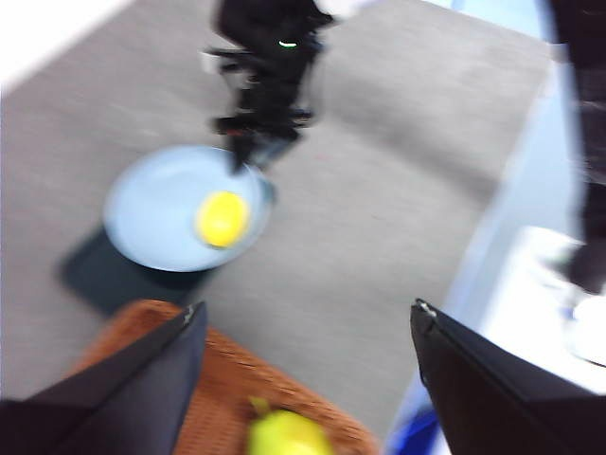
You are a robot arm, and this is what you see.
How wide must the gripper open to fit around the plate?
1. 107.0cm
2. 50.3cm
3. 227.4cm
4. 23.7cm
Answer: 4.
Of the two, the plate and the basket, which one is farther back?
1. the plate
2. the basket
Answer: 1.
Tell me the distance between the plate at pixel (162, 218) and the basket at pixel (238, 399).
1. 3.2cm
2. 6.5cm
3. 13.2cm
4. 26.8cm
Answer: 4.
